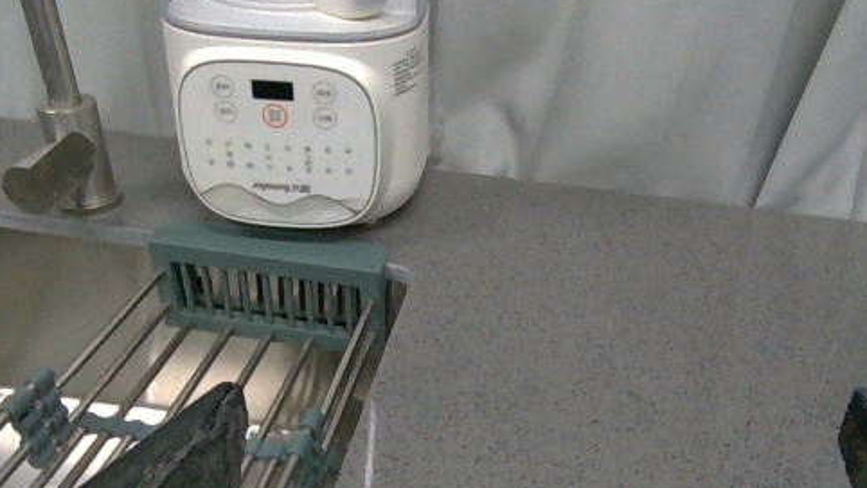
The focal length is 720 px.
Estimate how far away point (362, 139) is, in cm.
53.0
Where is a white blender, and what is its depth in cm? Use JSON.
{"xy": [297, 49], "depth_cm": 50.1}
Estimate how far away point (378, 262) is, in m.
0.57
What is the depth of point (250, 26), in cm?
50.5
